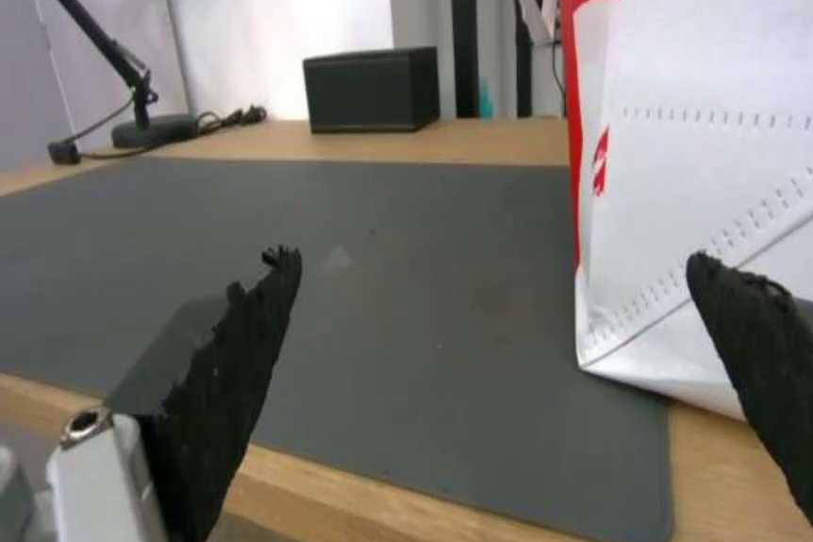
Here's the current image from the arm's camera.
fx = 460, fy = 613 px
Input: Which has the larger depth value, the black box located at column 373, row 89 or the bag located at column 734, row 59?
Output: black box
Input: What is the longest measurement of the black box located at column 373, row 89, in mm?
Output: 230
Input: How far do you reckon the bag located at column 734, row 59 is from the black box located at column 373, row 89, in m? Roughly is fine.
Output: 0.64
